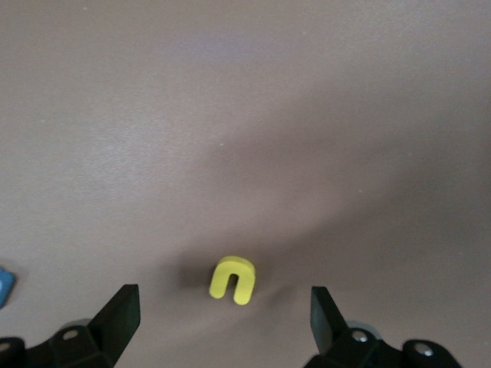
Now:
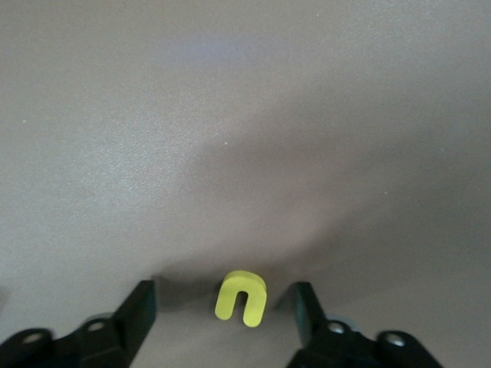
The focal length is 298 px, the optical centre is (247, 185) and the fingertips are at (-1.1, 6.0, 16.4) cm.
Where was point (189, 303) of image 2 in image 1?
[186, 283]
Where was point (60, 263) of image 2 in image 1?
[74, 247]
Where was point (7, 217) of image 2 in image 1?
[26, 205]
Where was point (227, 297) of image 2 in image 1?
[220, 278]
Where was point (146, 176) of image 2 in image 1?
[151, 172]
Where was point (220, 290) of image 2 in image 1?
[214, 273]
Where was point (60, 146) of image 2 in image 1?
[74, 143]
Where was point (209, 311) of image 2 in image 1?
[204, 290]
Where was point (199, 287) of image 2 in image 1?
[196, 269]
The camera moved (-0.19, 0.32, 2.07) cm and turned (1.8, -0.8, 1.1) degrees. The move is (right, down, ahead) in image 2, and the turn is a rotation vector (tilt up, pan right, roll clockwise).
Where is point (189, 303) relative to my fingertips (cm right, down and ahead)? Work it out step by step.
Match in image 1: (186, 283)
Lens distortion: small
Corrected for the turn = (186, 283) rotated by (-1.8, 0.8, -1.1) degrees = (192, 294)
Disparity in y = 294 − 303 = -9 px, too small to triangulate
Estimated depth ≈ 15.5 cm
Right of the camera = (x − centre x) × depth ÷ focal length = (189 − 247) × 15.5 ÷ 298 = -3.0 cm
Down from the camera = (y − centre y) × depth ÷ focal length = (303 − 185) × 15.5 ÷ 298 = 6.1 cm
Offset = (right, down, depth) − fingertips = (-3.0, 6.1, 15.5) − (-1.1, 6.0, 16.4) = (-1.9, 0.1, -0.9) cm
Between the fingers? yes
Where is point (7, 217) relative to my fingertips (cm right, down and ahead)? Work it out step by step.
Match in image 1: (26, 205)
Lens distortion: small
Corrected for the turn = (26, 205) rotated by (-1.8, 0.8, -1.1) degrees = (32, 218)
Disparity in x = 32 − 7 = 25 px
Pixels from centre = 32 − 247 = -215 px
Depth = (focal length × move right − pixels from centre × move ahead) ÷ disparity = (298 × (-0.19) − (-215) × 2.07) ÷ 25 = (-56.62 − (-445.05)) ÷ 25 = 388.43 ÷ 25 = 15.5 cm
Right of the camera ≈ -12.7 cm
Down from the camera ≈ 1.7 cm
Offset = (right, down, depth) − fingertips = (-12.7, 1.7, 15.5) − (-1.1, 6.0, 16.4) = (-11.6, -4.3, -0.9) cm
Between the fingers? no
